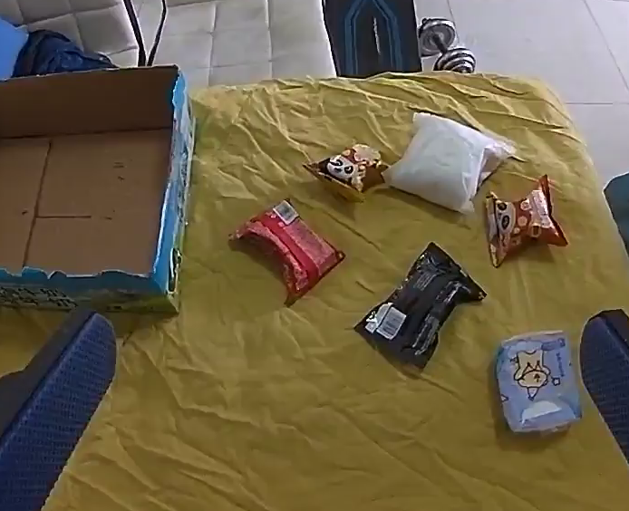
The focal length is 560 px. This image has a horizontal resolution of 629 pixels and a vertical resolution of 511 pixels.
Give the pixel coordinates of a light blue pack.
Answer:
(536, 381)

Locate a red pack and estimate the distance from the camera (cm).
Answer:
(286, 250), 57.8 cm

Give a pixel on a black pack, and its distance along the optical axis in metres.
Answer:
[420, 304], 0.555 metres

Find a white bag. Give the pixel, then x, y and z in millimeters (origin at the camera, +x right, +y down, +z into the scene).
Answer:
[445,161], at (143, -101, 592)

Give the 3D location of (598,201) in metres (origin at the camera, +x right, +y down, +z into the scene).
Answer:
(0.331, -0.053, 0.591)

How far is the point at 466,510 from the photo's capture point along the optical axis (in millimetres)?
473

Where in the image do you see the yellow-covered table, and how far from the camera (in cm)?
(280, 436), 51.5 cm

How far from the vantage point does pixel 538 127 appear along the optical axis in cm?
65.2

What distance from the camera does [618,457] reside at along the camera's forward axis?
0.47 metres

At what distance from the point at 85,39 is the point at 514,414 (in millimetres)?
1171

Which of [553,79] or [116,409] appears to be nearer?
[116,409]

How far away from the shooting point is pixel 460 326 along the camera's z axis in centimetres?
54.9

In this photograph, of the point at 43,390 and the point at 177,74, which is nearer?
the point at 43,390

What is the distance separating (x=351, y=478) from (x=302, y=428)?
67mm

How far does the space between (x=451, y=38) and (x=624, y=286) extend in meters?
1.32

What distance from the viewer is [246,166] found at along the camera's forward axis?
65.2 cm

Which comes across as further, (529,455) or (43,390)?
(529,455)

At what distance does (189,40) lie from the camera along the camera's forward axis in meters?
1.20

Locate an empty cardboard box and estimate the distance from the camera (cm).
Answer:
(53,191), 63.9 cm

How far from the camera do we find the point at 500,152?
0.61 m

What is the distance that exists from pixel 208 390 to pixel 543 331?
0.34m

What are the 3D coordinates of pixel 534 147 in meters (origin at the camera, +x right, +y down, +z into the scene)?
(0.268, -0.126, 0.634)

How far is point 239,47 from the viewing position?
1.18 meters
